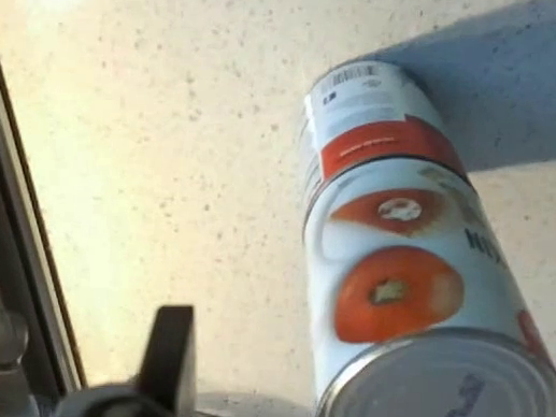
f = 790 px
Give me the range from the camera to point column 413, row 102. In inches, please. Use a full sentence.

Measured from the camera, point column 413, row 102 is 14.2 in away.

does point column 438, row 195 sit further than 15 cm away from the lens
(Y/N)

Y.

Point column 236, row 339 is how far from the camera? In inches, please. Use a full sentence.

Measured from the camera, point column 236, row 339 is 19.5 in away.

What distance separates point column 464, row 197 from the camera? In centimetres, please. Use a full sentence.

The depth of point column 464, row 197 is 29.3 cm.

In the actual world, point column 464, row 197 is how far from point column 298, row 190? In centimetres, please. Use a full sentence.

A string stretched from point column 464, row 197 to point column 298, row 190 would measure 16.0 cm.

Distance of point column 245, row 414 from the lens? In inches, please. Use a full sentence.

Seen from the camera, point column 245, row 414 lies at a depth of 20.7 in.

